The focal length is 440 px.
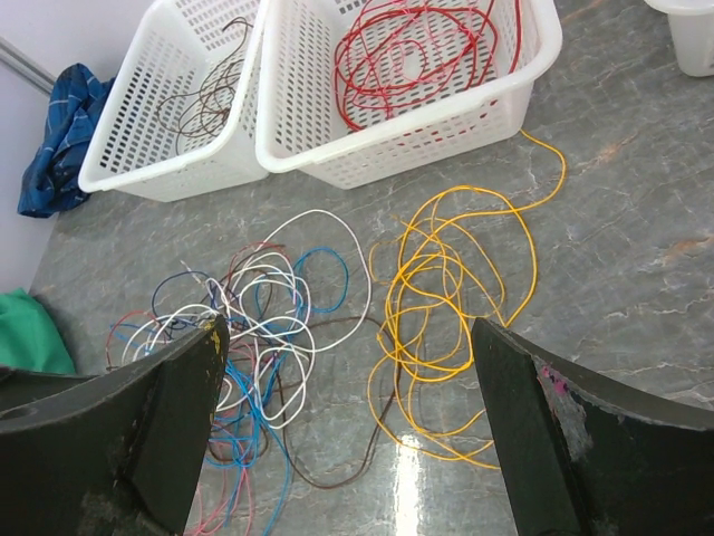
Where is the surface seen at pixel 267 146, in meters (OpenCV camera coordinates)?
(-0.080, -0.112, 0.399)

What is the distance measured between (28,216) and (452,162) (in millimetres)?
744

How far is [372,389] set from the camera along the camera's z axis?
0.375 metres

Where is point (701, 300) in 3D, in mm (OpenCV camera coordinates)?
(235, 22, 293)

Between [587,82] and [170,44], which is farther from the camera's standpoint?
[170,44]

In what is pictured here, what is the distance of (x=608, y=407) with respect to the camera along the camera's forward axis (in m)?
0.075

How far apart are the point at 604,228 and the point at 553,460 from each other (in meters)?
0.301

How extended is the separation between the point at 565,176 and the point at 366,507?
317mm

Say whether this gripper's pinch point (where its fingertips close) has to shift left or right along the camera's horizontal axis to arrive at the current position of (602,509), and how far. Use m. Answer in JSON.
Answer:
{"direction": "right", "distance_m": 0.044}

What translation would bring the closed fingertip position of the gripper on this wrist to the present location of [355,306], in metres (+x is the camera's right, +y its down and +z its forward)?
(0.002, 0.015, 0.266)

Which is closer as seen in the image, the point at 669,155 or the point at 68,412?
the point at 68,412

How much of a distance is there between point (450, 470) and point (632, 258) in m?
0.208

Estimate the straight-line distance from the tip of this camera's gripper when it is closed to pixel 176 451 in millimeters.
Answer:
64

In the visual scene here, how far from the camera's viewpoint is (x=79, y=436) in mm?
70

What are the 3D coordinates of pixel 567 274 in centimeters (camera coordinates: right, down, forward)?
(16.6, 0.4, 33.9)

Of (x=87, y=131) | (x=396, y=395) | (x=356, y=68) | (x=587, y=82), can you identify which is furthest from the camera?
(x=87, y=131)

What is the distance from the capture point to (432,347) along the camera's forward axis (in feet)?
1.199

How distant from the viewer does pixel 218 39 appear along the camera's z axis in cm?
68.3

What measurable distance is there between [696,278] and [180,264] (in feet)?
1.731

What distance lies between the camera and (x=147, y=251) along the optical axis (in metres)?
0.598

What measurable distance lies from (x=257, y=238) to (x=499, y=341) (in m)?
0.420

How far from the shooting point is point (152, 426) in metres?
0.094

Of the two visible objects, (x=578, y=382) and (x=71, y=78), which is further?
(x=71, y=78)

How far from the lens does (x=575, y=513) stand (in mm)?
82

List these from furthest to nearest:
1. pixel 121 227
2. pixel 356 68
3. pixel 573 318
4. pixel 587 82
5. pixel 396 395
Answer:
pixel 121 227 → pixel 356 68 → pixel 587 82 → pixel 396 395 → pixel 573 318

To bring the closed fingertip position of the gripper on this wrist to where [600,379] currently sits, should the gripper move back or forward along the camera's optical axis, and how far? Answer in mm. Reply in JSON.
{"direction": "back", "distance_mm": 56}

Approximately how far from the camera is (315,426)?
0.385m
